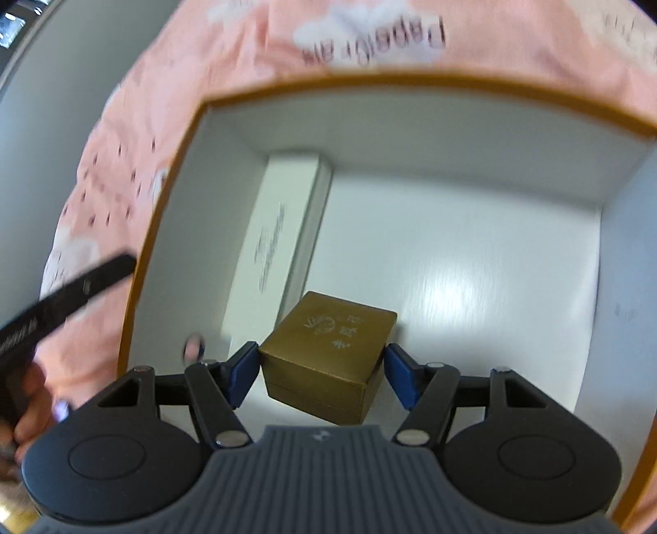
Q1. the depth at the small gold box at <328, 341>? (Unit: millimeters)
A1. about 130 millimeters

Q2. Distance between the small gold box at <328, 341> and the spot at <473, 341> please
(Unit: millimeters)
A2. about 116 millimeters

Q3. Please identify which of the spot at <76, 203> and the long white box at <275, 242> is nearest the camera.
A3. the long white box at <275, 242>

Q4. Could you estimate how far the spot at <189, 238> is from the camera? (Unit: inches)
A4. about 7.5 inches

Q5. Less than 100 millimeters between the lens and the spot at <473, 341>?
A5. no

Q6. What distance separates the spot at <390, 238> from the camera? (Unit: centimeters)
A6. about 22.0 centimeters

